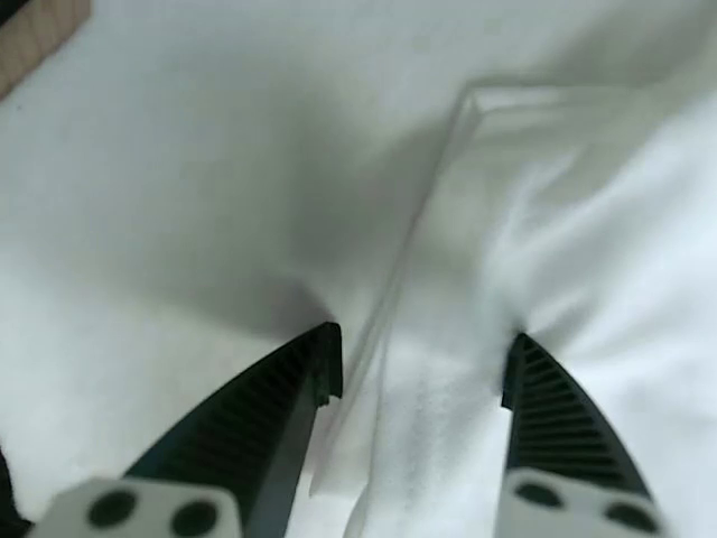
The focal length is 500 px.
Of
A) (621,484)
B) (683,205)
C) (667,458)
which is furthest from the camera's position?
(667,458)

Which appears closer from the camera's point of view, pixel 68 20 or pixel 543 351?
pixel 68 20

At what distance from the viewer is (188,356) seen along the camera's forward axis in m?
0.119

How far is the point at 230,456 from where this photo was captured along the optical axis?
0.087m

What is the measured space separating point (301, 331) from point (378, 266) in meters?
0.024

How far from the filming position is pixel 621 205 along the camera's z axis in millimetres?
105

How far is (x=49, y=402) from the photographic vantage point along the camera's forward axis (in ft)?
0.413

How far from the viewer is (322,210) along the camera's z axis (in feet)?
0.335

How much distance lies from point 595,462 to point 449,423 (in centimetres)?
4.5

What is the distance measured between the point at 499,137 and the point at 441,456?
8.0 cm

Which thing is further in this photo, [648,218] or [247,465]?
[648,218]

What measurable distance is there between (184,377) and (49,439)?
0.044 meters

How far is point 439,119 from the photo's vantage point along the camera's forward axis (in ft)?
0.308

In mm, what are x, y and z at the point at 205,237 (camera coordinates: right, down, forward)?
(-34, -7, 105)

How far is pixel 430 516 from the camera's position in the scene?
0.135m

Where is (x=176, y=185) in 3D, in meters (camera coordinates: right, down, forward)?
(-0.038, -0.017, 0.101)

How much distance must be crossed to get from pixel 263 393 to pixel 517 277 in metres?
0.059

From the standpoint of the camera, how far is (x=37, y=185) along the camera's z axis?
3.98 inches

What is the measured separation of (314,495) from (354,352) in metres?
0.051

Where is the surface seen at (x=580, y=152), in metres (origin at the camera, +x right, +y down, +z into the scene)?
(0.042, -0.023, 0.100)

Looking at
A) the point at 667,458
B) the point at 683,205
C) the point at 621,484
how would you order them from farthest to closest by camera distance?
the point at 667,458, the point at 683,205, the point at 621,484

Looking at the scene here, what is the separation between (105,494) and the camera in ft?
0.242

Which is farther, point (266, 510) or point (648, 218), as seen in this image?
point (648, 218)
